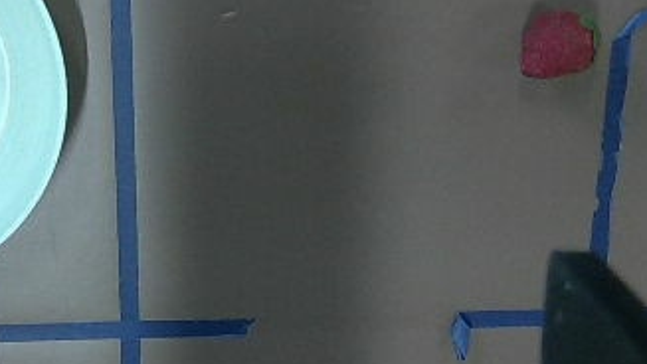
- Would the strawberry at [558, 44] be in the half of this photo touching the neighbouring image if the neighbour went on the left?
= no
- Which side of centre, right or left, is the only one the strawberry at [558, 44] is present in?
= right
